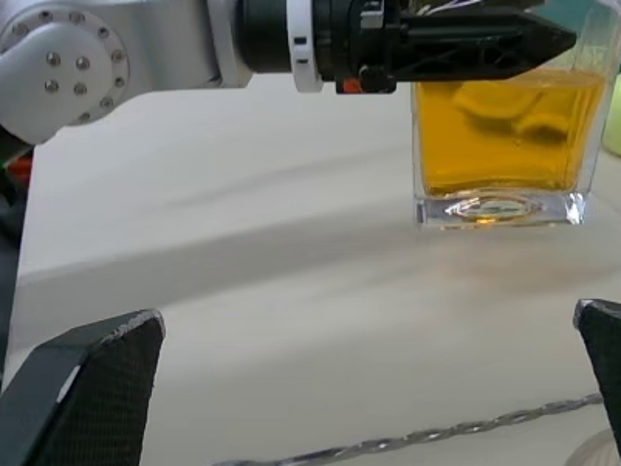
Does the bottle at column 514, row 101 appear closer to the camera than point column 44, row 412 in this picture?
No
Give the depth of the spoon at column 406, row 443 relative to the camera. I need it in millimetres.
257
Looking at this photo, is point column 615, row 429 farther from the camera than point column 344, row 231?
No
Say the depth of point column 373, row 332. I need it in millimetres.
320
